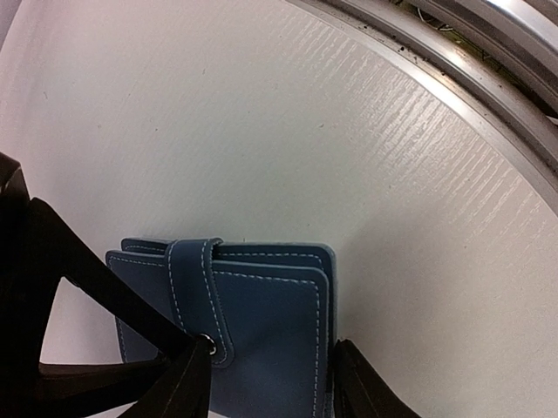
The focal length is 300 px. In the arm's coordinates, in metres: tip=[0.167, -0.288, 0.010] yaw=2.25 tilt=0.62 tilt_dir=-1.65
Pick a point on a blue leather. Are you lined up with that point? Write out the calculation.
Blue leather: at (260, 298)
Going straight down, the gripper lands at: (270, 357)
Error right in the picture ≈ -0.002 m
Error up in the picture ≈ 0.023 m
Picture right, in the arm's axes = (cos(yaw), sin(yaw)) = (cos(2.25), sin(2.25)) = (-0.628, 0.778)
Picture up, in the arm's axes = (-sin(yaw), cos(yaw)) = (-0.778, -0.628)
Move = error right · picture right + error up · picture up = -0.002 · (-0.628, 0.778) + 0.023 · (-0.778, -0.628) = (-0.017, -0.016) m
New position = tip + move = (0.167, -0.288) + (-0.017, -0.016) = (0.150, -0.304) m
Length of the move = √((-0.017)² + (-0.016)²) = 0.023 m
Lined up (within 0.02 m)? 0.023 ≥ 0.02, so no
